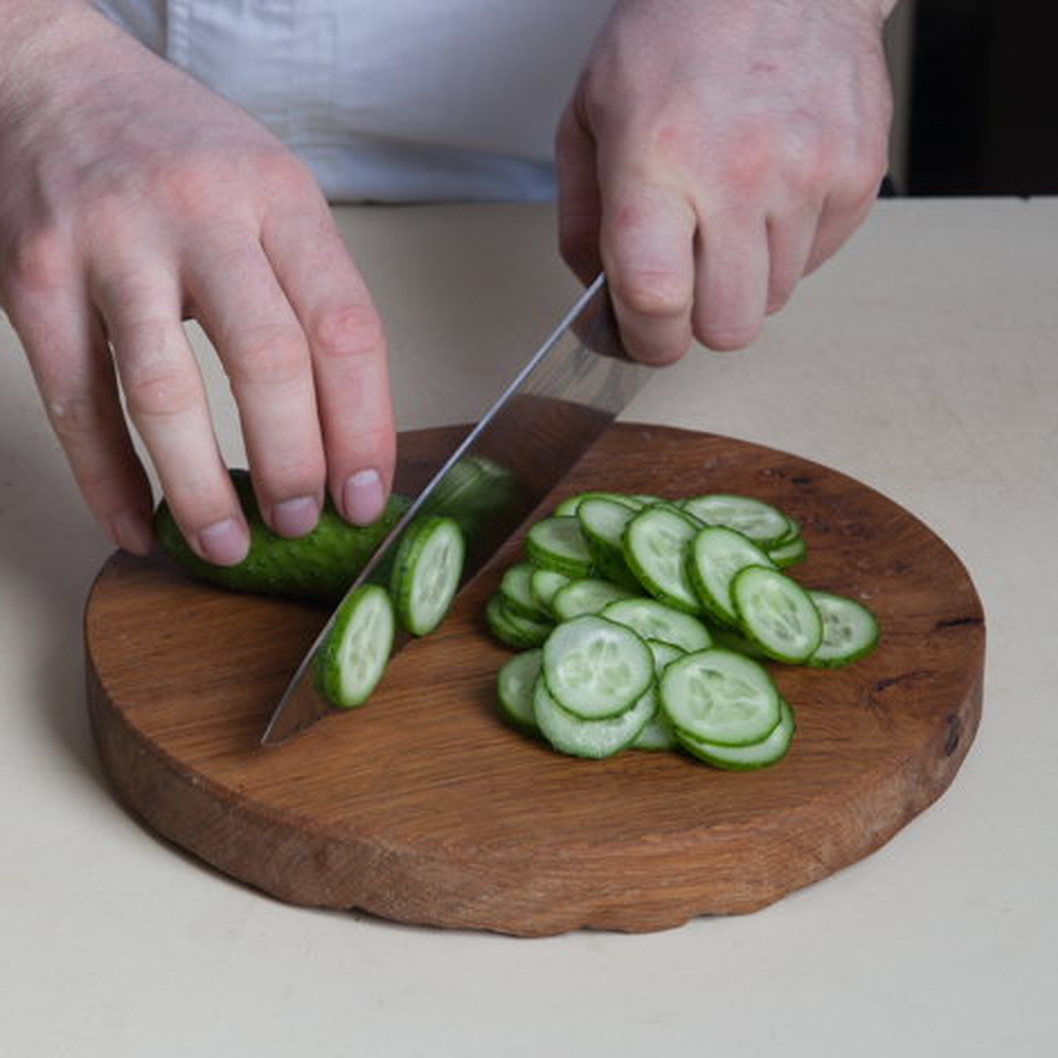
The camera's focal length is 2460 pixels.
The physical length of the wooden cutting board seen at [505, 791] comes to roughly 10.6 inches.
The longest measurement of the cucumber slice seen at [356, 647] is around 1.5 inches.
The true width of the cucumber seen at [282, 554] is 1.7 inches.
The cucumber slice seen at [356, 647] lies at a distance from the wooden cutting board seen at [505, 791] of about 2.5 inches.
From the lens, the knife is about 32.5 inches away.
